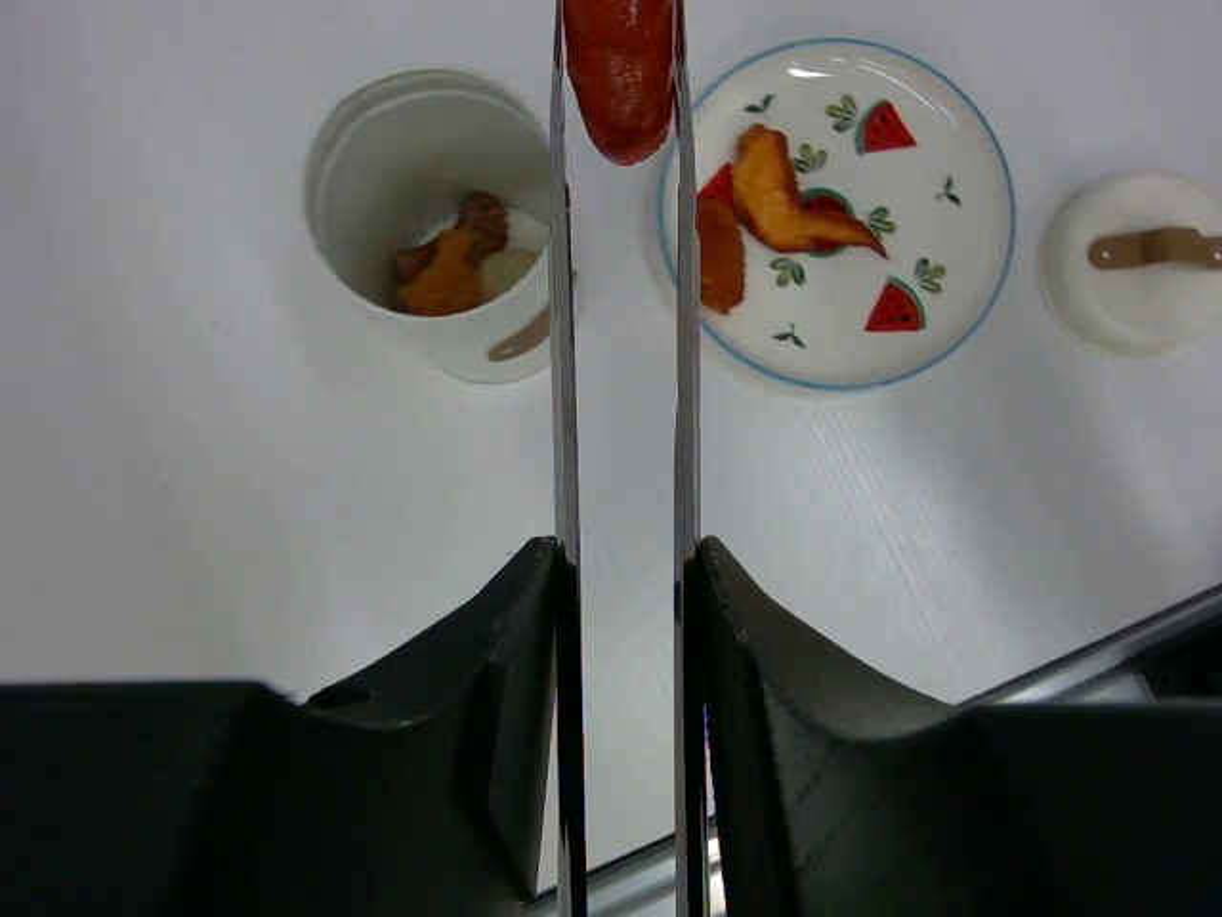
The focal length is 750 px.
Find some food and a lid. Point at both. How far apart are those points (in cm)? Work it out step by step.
Food: at (617, 39), depth ~ 14.0 cm
Lid: at (1131, 258), depth ~ 41.6 cm
Difference across the image ~ 29.1 cm
Depth difference = 41.6 - 14.0 = 27.6 cm
Total distance = sqrt(difference across the image**2 + depth difference**2) = sqrt(29.1**2 + 27.6**2) = 40.1 cm
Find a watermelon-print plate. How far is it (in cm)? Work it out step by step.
Pixel: (892, 148)
Opposite edges: (847, 40), (866, 386)
Size in pixels = sqrt((866 - 847)**2 + (386 - 40)**2) = 347 px
Actual size ~ 20.5 cm
Depth = focal length * actual size / size in pixels = 750 * 20.5 / 347 = 44.3 cm
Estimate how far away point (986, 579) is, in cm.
43.5
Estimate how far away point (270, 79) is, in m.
0.445
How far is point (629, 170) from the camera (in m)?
0.444
